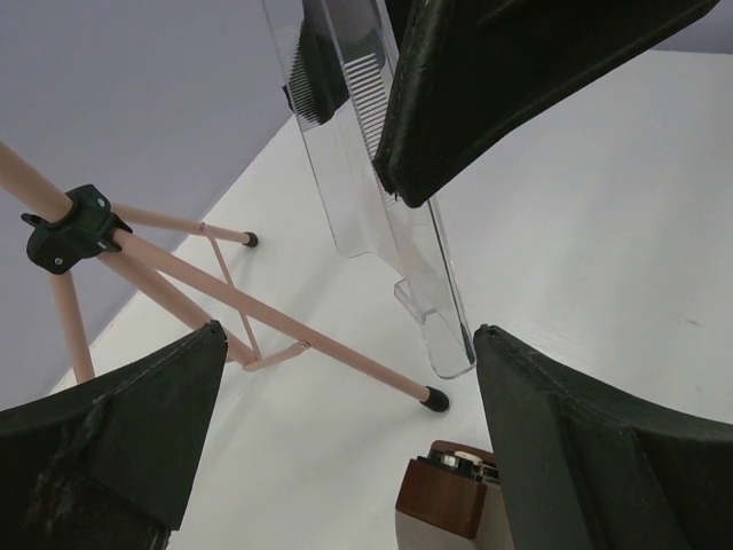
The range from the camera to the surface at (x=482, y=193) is 21.6 in.
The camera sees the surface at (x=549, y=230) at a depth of 19.4 in.
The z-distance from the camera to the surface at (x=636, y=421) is 2.8 in.
